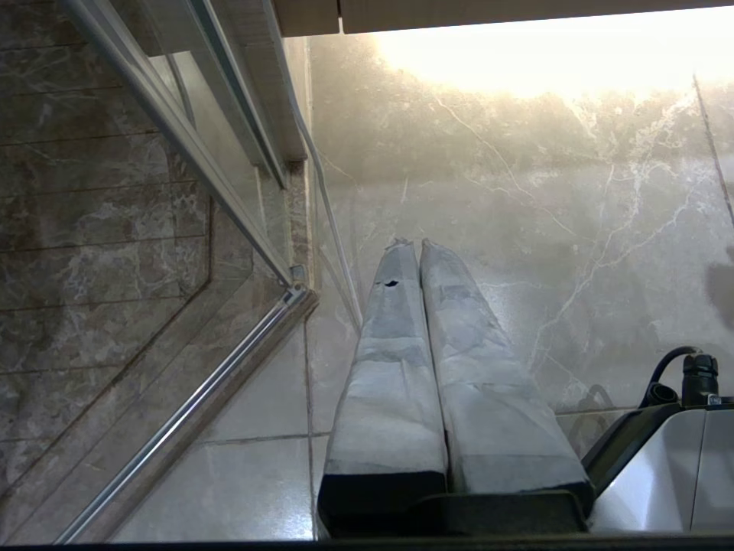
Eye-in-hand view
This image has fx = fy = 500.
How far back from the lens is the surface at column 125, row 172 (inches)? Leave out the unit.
25.8

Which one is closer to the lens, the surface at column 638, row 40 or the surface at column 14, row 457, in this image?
surface at column 14, row 457

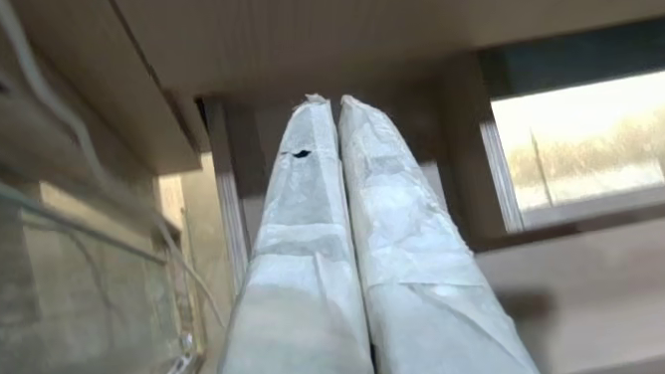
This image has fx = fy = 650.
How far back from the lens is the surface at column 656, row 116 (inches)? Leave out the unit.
32.1

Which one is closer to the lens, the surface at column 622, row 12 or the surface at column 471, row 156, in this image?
surface at column 622, row 12

